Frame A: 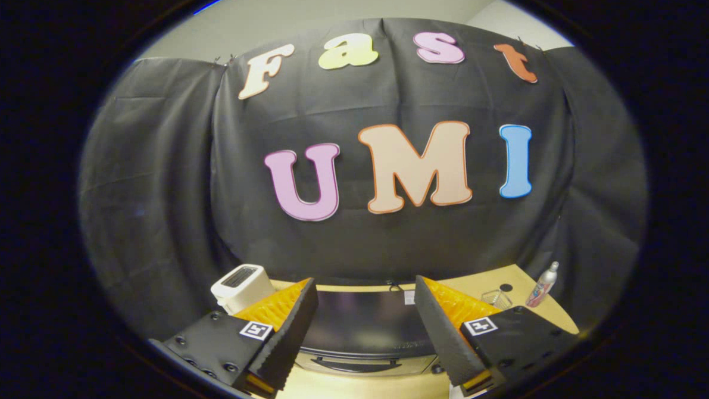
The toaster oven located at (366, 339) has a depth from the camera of 366 mm.
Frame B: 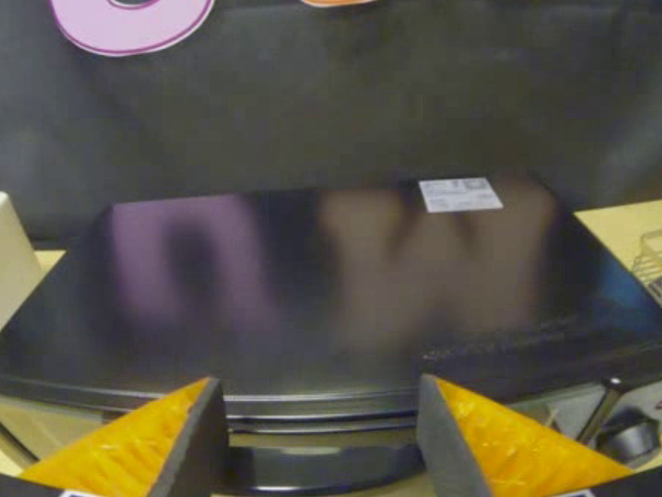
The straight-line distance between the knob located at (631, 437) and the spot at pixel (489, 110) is 506 mm.
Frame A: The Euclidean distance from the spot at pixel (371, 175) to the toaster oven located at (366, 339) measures 545 mm.
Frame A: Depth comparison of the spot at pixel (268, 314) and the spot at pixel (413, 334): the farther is the spot at pixel (413, 334).
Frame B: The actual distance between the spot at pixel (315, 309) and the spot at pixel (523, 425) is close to 110 mm.
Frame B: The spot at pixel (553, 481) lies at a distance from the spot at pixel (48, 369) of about 188 mm.
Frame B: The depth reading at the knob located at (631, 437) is 151 mm.
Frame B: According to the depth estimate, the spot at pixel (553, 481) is 84 mm from the camera.
